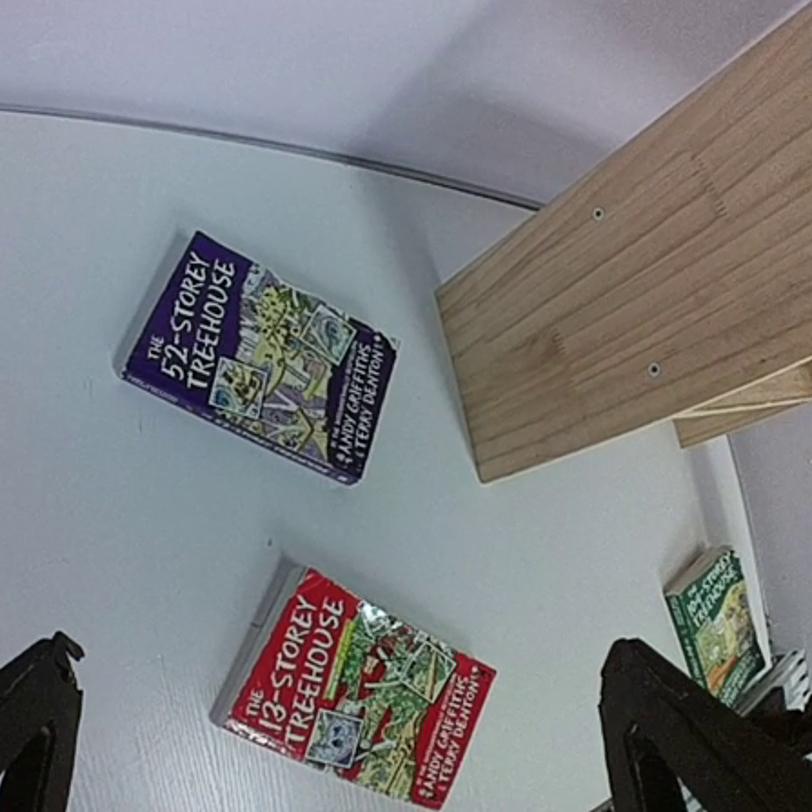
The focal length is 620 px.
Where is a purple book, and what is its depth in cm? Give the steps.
Position in the image: (238, 347)
Edges: (158, 303), (379, 414)
Size in the image = sqrt((379 - 158)^2 + (414 - 303)^2) = 247 px
Physical size ≈ 19.4 cm
Distance = focal length * physical size / size in the image = 620 * 19.4 / 247 = 48.7 cm
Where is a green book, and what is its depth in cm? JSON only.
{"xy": [707, 598], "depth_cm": 63.5}
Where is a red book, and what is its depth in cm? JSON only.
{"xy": [351, 693], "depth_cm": 40.0}
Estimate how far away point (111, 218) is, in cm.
46.8
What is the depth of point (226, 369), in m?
0.447
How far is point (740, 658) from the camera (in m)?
0.630
